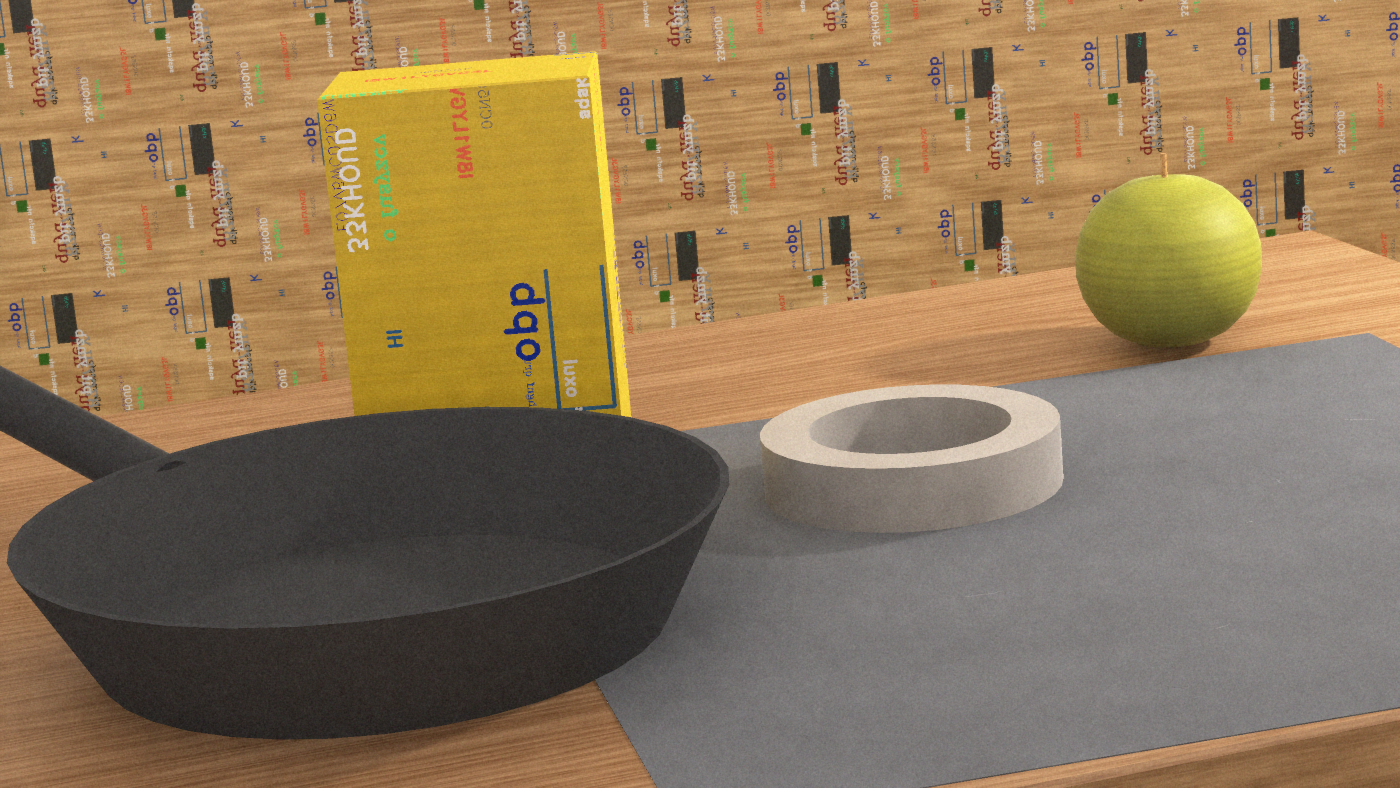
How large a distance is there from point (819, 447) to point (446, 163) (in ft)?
0.57

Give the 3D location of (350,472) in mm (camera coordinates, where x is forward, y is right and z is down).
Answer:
(1113, -129, 29)

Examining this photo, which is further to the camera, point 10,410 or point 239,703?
point 10,410

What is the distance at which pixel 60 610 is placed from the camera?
0.94 meters

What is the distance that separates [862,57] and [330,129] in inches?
124.08

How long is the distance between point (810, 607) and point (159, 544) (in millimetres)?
238

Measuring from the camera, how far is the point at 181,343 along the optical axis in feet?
13.93

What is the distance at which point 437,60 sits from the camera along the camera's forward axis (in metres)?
4.18

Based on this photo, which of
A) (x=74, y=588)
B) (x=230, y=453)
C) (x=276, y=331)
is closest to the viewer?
(x=74, y=588)

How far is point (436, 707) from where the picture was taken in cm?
92.2

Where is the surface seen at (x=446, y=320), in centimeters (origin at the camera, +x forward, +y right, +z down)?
(113.5, -9.5, -2.8)

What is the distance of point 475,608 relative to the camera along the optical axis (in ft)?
2.95

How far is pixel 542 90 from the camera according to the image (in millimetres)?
1112

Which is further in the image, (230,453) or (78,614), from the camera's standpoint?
(230,453)

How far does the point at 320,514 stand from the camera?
110.6 cm

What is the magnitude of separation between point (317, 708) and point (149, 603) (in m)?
0.16

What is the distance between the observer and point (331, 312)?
4253mm
